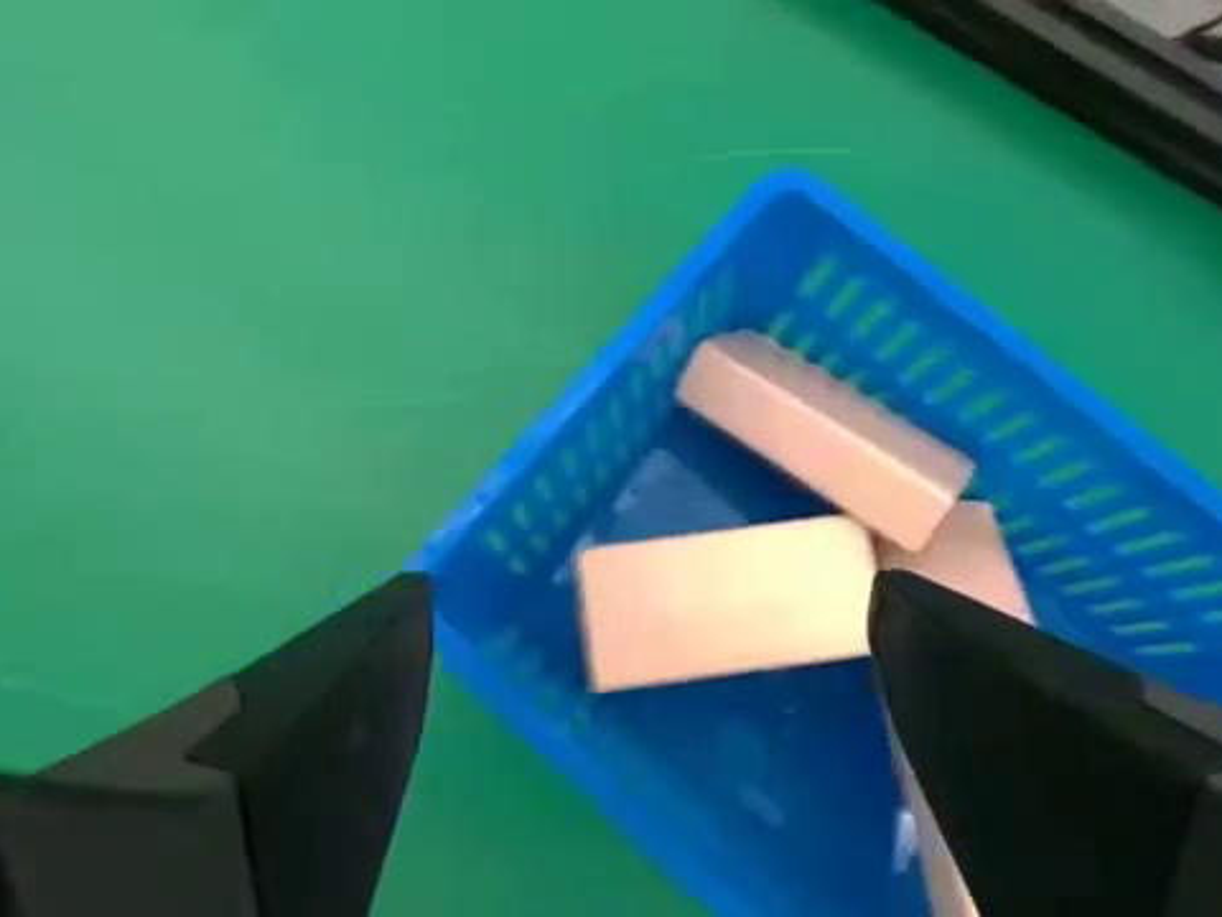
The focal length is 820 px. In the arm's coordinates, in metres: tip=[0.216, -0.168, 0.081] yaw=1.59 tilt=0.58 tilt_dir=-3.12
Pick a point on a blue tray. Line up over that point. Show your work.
Blue tray: at (515, 574)
Where the gripper would land: (622, 613)
Gap right in the picture ≈ -0.022 m
Gap up in the picture ≈ 0.008 m
Picture right, in the arm's axes = (cos(yaw), sin(yaw)) = (cos(1.59), sin(1.59)) = (-0.019, 1.000)
Picture up, in the arm's axes = (-sin(yaw), cos(yaw)) = (-1.000, -0.019)
Move = gap right * picture right + gap up * picture up = -0.022 * (-0.019, 1.000) + 0.008 * (-1.000, -0.019) = (-0.008, -0.022) m
Target = tip + move = (0.216, -0.168) + (-0.008, -0.022) = (0.208, -0.190) m
Distance to move = sqrt((-0.008)^2 + (-0.022)^2) = 0.023 m
Already lined up (within 0.02 m)? 0.023 >= 0.02, so no
